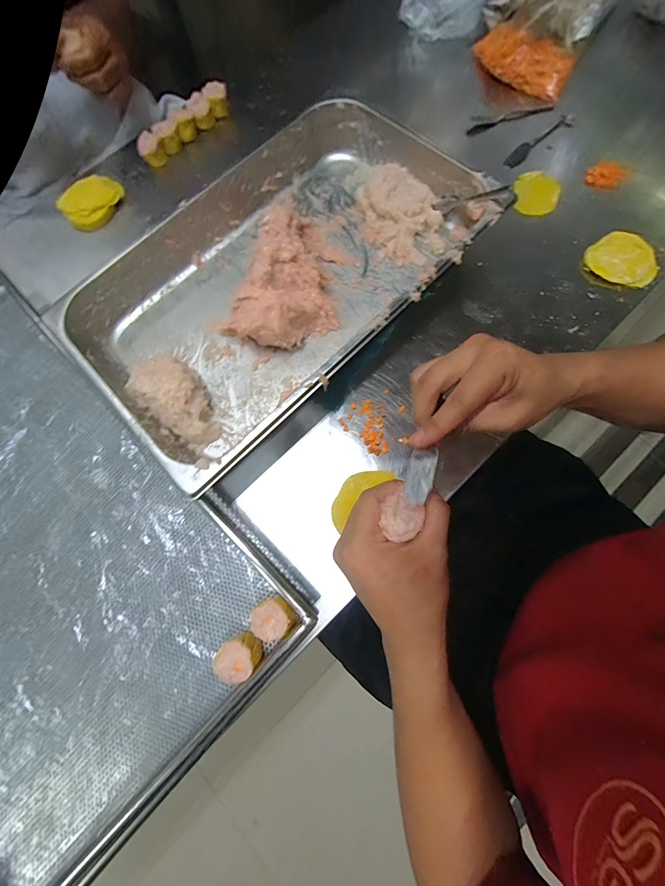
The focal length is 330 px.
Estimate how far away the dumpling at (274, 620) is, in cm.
33.0
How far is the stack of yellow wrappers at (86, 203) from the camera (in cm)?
53.6
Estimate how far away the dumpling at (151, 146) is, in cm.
54.9
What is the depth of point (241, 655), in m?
0.30
